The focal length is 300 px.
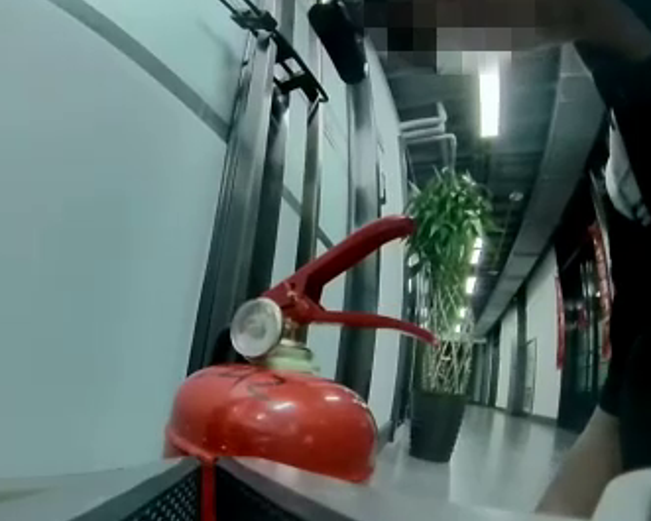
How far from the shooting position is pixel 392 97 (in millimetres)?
2746

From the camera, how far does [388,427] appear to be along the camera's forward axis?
185.2 cm

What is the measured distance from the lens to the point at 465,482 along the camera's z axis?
124.0cm

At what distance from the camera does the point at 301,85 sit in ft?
2.25

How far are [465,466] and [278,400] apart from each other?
6.304 ft

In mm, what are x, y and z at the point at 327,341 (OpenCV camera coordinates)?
(13, 257, 960)

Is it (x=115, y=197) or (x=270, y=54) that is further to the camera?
(x=270, y=54)

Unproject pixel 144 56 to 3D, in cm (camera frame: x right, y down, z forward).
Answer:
(-23.3, -31.8, 35.5)

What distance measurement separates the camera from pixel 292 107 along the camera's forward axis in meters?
0.77

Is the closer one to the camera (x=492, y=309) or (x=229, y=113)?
(x=229, y=113)

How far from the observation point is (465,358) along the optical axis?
1.71 meters

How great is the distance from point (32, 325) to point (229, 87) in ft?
1.78

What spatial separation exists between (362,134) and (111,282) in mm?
1323

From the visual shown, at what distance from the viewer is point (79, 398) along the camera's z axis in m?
0.23

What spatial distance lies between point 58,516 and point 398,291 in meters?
2.00

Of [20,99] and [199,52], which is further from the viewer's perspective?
[199,52]

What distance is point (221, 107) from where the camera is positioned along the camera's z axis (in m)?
0.51

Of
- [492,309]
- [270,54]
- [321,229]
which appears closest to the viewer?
[270,54]

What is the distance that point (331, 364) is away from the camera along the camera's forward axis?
3.329ft

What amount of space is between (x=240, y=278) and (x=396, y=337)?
1.72 m

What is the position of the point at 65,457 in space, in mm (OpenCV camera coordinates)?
(-272, 214, 194)

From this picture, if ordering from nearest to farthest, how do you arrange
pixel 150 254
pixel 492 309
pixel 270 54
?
pixel 150 254
pixel 270 54
pixel 492 309

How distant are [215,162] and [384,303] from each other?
1254 millimetres
